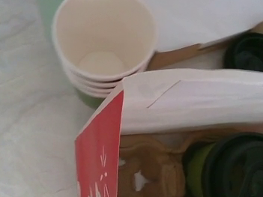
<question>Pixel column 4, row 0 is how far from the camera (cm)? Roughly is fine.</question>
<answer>42 cm</answer>
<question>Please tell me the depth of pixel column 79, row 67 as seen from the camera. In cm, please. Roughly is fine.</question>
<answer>35 cm</answer>
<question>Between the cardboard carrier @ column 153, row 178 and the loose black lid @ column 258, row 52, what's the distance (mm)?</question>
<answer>234 mm</answer>
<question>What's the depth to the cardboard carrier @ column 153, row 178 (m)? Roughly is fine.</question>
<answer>0.33 m</answer>
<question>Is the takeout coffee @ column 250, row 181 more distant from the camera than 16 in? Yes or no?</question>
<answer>No</answer>
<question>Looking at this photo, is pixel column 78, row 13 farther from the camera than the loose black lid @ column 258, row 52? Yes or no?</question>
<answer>No</answer>
